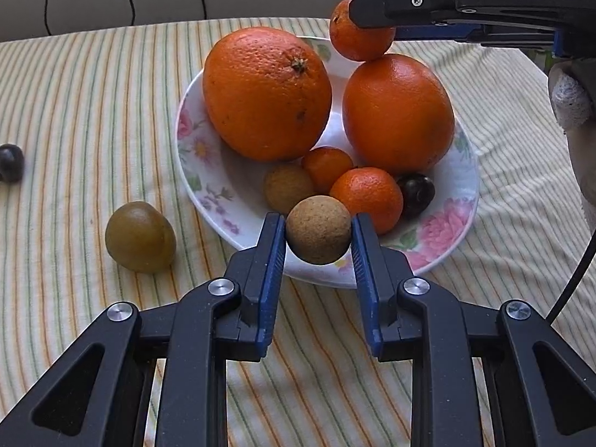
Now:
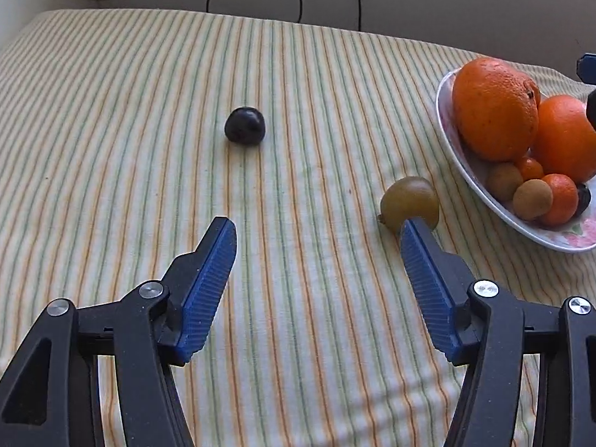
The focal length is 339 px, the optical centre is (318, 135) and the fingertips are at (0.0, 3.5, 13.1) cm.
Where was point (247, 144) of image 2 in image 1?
[10, 181]
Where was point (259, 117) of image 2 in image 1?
[15, 153]
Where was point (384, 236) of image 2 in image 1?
[121, 271]
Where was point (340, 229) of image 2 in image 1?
[78, 266]
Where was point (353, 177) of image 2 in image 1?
[97, 204]
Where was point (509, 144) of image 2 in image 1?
[264, 142]
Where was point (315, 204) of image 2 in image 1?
[57, 240]
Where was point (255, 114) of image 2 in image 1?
[11, 150]
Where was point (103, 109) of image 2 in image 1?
out of view
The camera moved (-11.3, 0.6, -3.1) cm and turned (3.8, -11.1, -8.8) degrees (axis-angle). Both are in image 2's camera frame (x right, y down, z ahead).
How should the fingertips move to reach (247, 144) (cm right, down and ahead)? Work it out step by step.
Match in image 1: (10, 181)
Lens distortion: too large to triangulate
Depth: about 19.6 cm
Right of the camera = (x - centre x) * depth / focal length = (247 - 318) * 19.6 / 339 = -4.1 cm
Down from the camera = (y - centre y) * depth / focal length = (144 - 135) * 19.6 / 339 = 0.5 cm
From the fingertips = (right, down, depth) - fingertips = (-4.1, 0.5, 19.6) - (0.0, 3.5, 13.1) = (-4.1, -3.0, 6.5) cm
Between the fingers? no
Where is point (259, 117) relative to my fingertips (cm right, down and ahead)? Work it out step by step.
Match in image 1: (15, 153)
Lens distortion: too large to triangulate
Depth: about 19.4 cm
Right of the camera = (x - centre x) * depth / focal length = (259 - 318) * 19.4 / 339 = -3.4 cm
Down from the camera = (y - centre y) * depth / focal length = (117 - 135) * 19.4 / 339 = -1.0 cm
From the fingertips = (right, down, depth) - fingertips = (-3.4, -1.0, 19.4) - (0.0, 3.5, 13.1) = (-3.4, -4.5, 6.3) cm
Between the fingers? no
